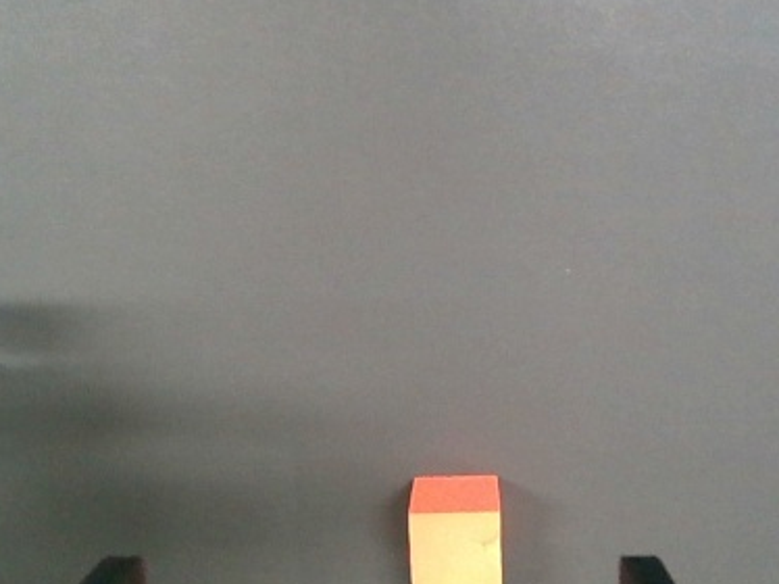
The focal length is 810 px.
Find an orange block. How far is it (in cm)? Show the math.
Location: (453, 509)
Edge pixels: (409, 538), (500, 538)
Apparent size = 500 - 409 = 91 px
Actual size ≈ 6.0 cm
Depth = focal length × actual size / apparent size = 810 × 6.0 / 91 = 53.4 cm
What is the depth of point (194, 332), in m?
0.570
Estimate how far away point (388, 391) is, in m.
0.570
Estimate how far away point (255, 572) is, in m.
0.600
